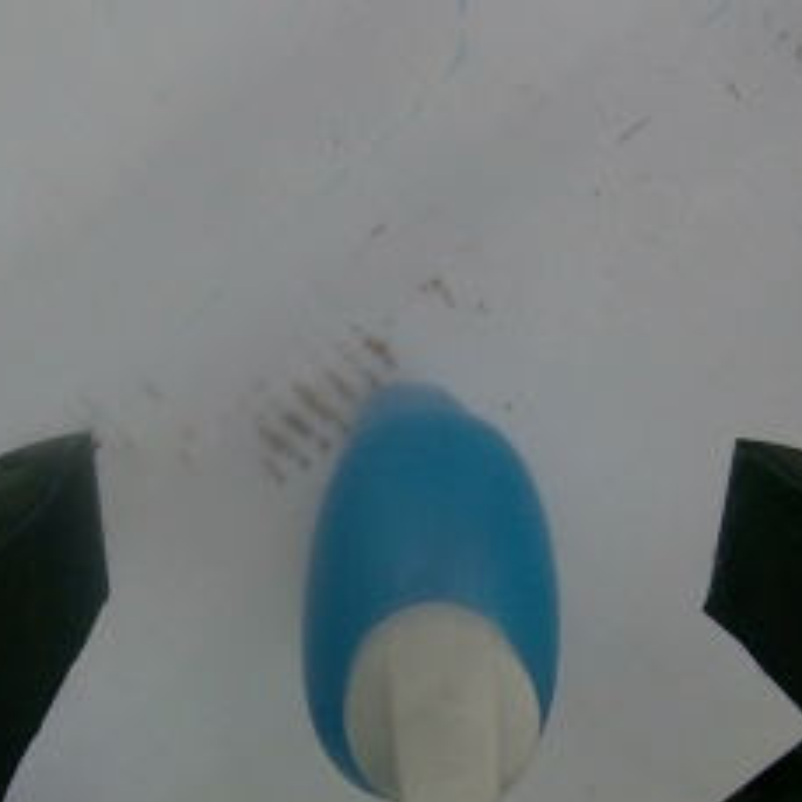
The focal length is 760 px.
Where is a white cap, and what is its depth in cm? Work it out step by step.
Position in the image: (439, 698)
Opposite edges: (348, 721), (537, 721)
Apparent size = 537 - 348 = 189 px
Actual size ~ 3.1 cm
Distance = focal length * actual size / apparent size = 760 * 3.1 / 189 = 12.5 cm
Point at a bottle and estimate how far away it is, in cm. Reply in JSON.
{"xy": [429, 604], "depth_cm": 13.6}
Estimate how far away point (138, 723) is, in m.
0.328
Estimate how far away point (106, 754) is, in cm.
33.0
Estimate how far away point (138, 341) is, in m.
0.313
